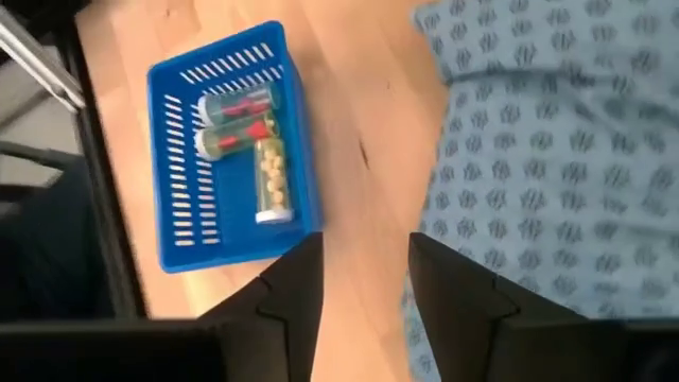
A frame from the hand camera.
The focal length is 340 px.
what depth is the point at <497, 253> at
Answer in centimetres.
The point at <497, 253> sits about 19.6 cm away.
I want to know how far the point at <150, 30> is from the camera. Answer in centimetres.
Depth: 33.7 cm.
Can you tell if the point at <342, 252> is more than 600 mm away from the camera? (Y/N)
N
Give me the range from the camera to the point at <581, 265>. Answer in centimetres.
Close to 18.4 cm.
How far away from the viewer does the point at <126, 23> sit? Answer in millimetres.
It's about 348 mm away.
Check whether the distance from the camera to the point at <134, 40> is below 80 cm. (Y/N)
Y
